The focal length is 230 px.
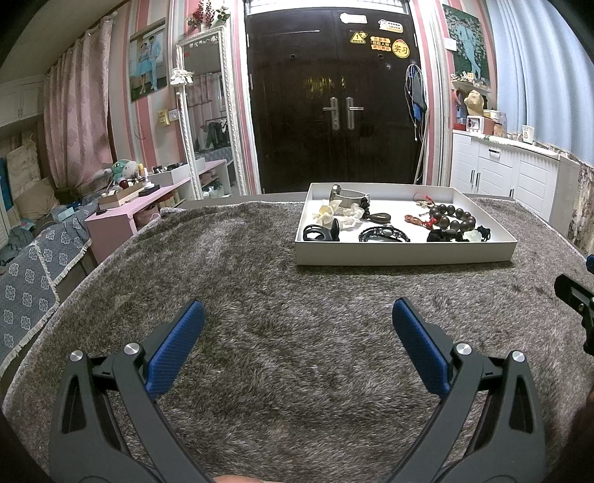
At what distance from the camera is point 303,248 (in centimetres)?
26.5

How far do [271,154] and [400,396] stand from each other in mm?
1873

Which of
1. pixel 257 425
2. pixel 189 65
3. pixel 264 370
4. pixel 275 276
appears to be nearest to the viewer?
pixel 257 425

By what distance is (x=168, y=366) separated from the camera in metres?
0.064

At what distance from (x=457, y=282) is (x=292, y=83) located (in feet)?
5.935

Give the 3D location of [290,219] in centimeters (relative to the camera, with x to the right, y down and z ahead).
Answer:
(-1.0, -3.1, 39.9)

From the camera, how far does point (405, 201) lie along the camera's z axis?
1.453 feet

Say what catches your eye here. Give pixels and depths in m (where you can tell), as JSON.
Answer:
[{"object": "pale band", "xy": [347, 196]}, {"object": "shallow white tray", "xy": [404, 256], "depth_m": 0.251}, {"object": "dark double door", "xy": [334, 93], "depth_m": 1.520}, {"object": "dark wooden bead bracelet", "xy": [450, 217]}, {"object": "black braided bracelet", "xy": [384, 234]}, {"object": "grey shag cover", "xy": [222, 279], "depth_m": 0.262}]

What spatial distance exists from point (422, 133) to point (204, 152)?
6.025 ft

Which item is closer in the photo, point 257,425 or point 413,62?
point 257,425

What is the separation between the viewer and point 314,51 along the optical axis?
1.363 metres

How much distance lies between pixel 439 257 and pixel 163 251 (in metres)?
0.401

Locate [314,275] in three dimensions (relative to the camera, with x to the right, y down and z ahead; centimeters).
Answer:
(2.0, 4.4, 26.0)

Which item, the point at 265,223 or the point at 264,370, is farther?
the point at 265,223

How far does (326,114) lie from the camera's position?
160.8 cm

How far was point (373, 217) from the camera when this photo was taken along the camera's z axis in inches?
14.26

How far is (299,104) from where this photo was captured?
5.202 feet

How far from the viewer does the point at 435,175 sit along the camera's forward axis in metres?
1.564
